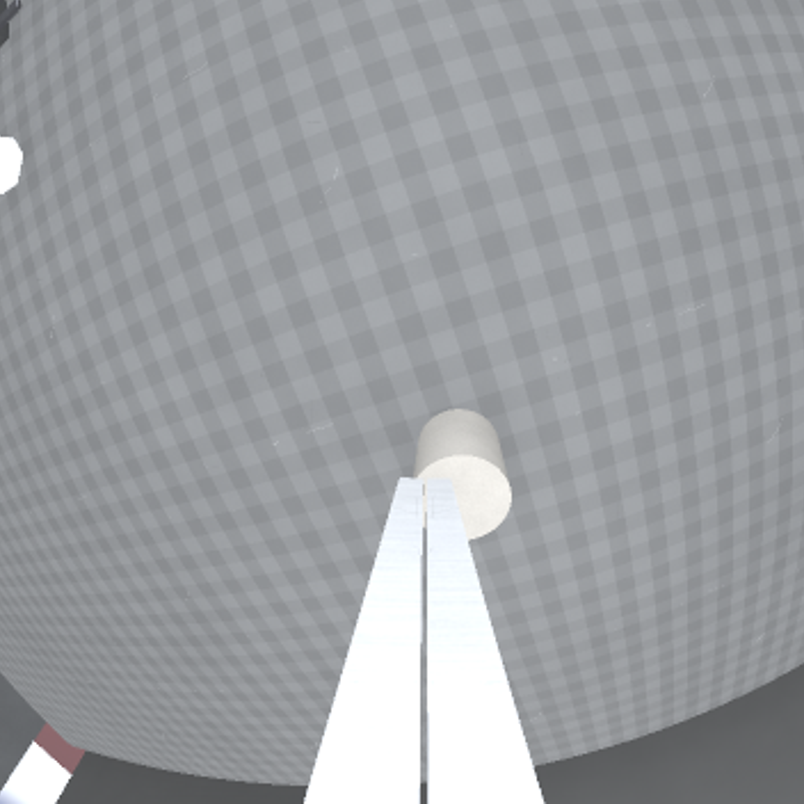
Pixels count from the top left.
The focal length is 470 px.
Input: Teleop check — nudging the hand 11 cm forward, would it still be short of the nut?
Output: No.
Input: Teleop check — nudging the hand 4 cm forward, would it still be short of the cylinder?
Output: No.
Input: Teleop check — nudging the hand 9 cm forward, would it still be short of point column 378, row 142?
Output: No.
Input: Teleop check — nudging the hand 4 cm forward, would it still be short of point column 604, row 642?
Output: Yes.
